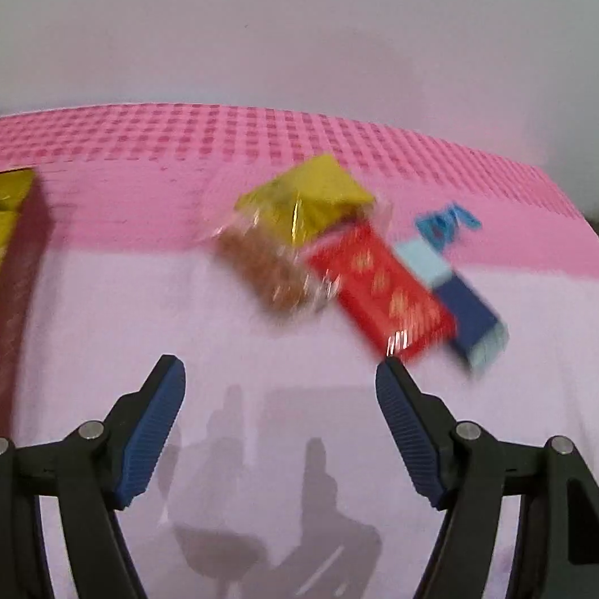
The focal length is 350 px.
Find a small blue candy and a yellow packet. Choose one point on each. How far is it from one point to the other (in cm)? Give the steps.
Small blue candy: at (446, 223), depth ≈ 29.8 cm
Yellow packet: at (308, 198), depth ≈ 27.0 cm
Difference in the image plane ≈ 13.5 cm
Depth difference = 29.8 − 27.0 = 2.8 cm
Distance = √(difference in the image plane² + depth difference²) = √(13.5² + 2.8²) = 13.8 cm
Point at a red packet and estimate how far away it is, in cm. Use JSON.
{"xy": [379, 294], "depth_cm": 23.1}
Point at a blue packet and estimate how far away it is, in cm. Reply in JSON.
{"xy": [461, 306], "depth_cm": 23.5}
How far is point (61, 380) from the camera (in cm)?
16.9
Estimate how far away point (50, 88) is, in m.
0.39
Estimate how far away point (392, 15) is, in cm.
37.0
